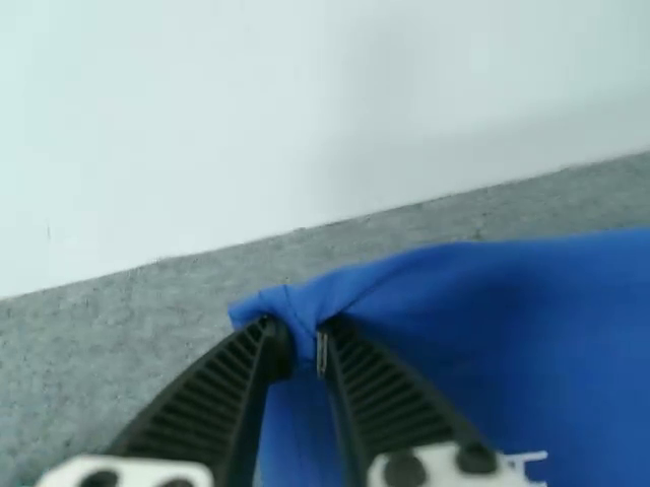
Pixel (22, 471) is how far from the camera? Answer in centimetres.
Answer:
27.7 centimeters
Find the depth of pixel (34, 354). Answer in centimetres.
Answer:
32.6 centimeters
Seen from the camera, which is farther off, pixel (481, 135) or pixel (521, 38)?
Answer:
Pixel (481, 135)
Report the point-to-point distance between pixel (22, 471) and pixel (541, 158). Answer in centimetres.
Answer:
40.7 centimeters
What's the range from the camera to pixel (541, 158)? Answer in centimetres.
Answer:
34.5 centimeters
Say the depth of pixel (315, 255). Answer in centimetres.
Answer:
34.0 centimeters
Pixel (161, 335) is how far from the camera? Answer in centimetres.
Answer:
31.8 centimeters
